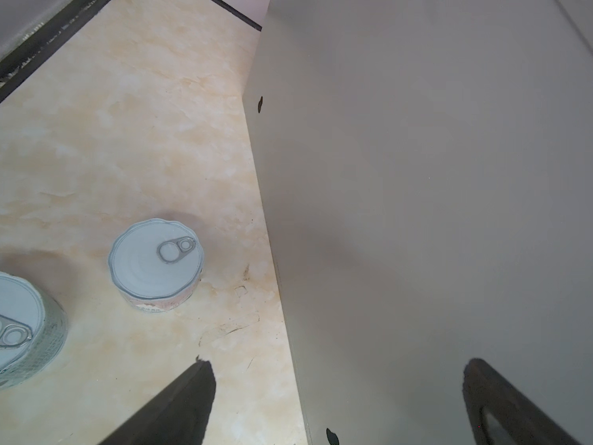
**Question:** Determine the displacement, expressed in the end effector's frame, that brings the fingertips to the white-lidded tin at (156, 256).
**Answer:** Left 16.4 centimeters, down 4.6 centimeters, forward 14.8 centimeters

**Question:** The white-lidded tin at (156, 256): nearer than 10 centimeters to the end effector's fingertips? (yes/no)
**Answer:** No

